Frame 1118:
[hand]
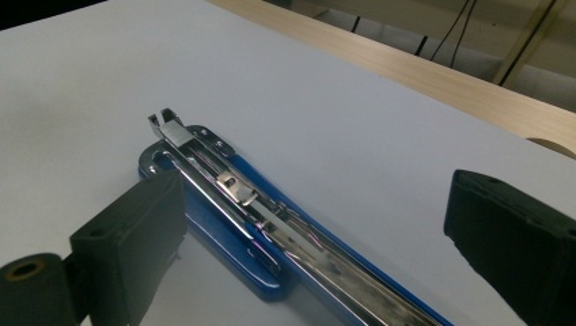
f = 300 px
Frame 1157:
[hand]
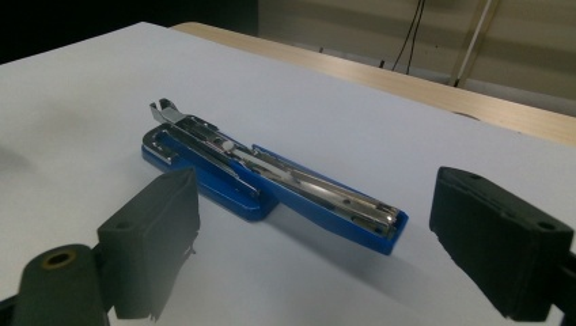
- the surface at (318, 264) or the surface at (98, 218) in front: The surface at (318, 264)
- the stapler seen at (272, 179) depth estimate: 18 cm
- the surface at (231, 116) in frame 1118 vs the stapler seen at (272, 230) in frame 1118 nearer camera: The stapler seen at (272, 230) in frame 1118
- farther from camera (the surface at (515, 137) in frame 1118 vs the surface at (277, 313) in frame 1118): The surface at (515, 137) in frame 1118
